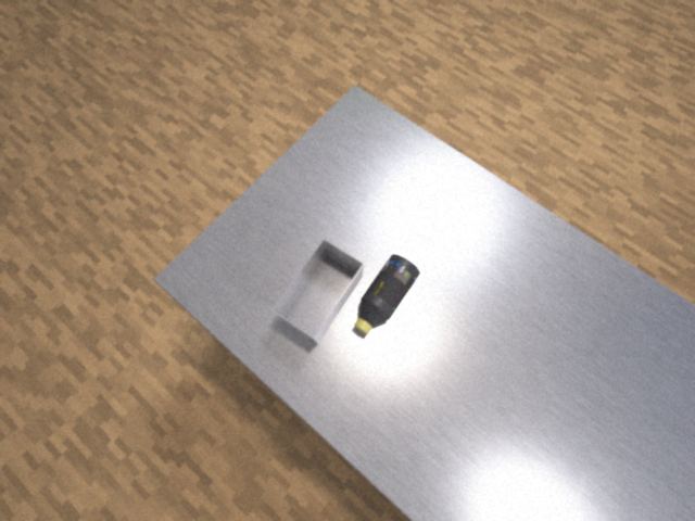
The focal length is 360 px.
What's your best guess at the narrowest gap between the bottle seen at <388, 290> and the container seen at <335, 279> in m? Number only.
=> 0.020
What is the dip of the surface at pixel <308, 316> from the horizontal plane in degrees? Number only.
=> 0
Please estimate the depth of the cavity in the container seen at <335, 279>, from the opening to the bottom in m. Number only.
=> 0.080
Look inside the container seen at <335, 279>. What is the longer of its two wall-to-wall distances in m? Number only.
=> 0.139
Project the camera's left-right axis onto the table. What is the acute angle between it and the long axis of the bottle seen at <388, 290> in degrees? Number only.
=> 55
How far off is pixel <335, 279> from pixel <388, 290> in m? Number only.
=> 0.113
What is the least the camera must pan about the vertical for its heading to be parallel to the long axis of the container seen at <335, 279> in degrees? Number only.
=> 34
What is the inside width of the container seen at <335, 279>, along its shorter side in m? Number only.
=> 0.076
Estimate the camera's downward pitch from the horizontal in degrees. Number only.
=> 71
